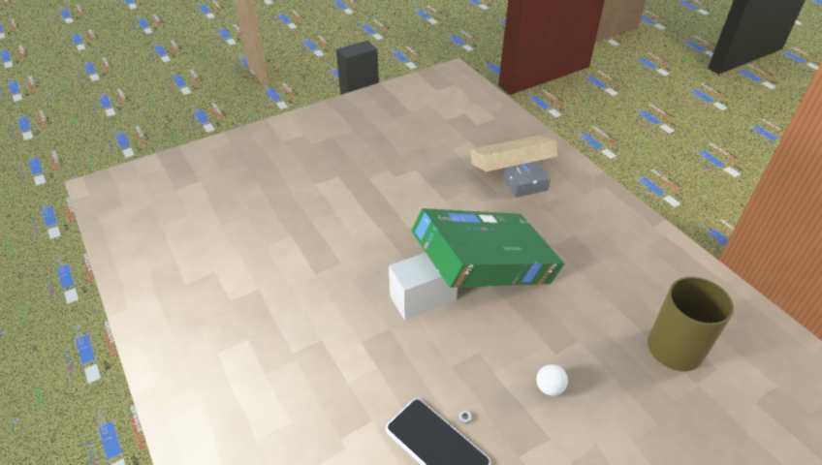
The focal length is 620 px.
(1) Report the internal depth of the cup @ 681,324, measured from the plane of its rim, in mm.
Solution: 115
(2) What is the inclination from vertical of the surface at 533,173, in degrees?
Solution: 90
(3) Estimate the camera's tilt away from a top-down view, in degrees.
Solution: 45
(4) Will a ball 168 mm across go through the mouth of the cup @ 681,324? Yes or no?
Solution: No
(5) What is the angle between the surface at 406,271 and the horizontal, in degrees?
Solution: 0
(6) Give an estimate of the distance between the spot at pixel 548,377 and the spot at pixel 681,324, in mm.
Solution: 202
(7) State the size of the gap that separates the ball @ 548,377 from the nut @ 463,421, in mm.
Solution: 107
